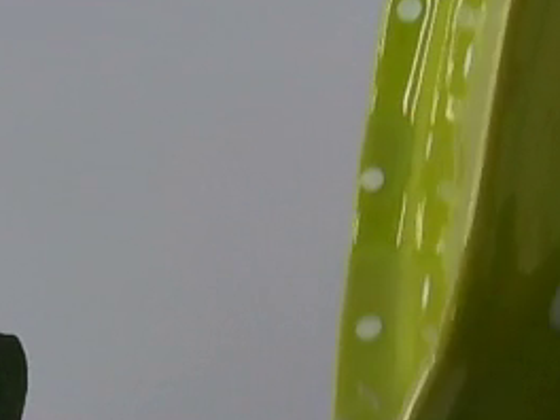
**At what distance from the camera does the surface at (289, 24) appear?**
Around 668 millimetres.

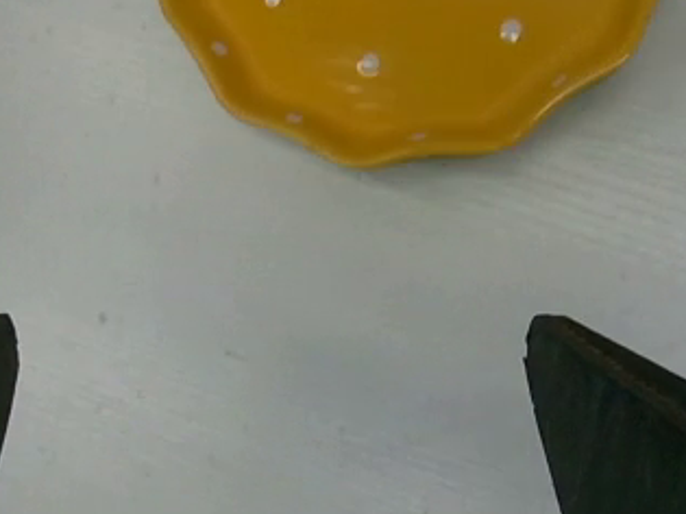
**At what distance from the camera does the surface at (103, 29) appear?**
Around 363 millimetres.

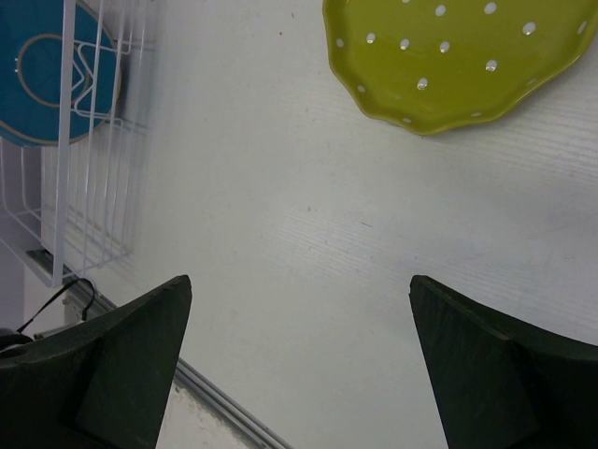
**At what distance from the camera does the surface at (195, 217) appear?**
Around 459 millimetres.

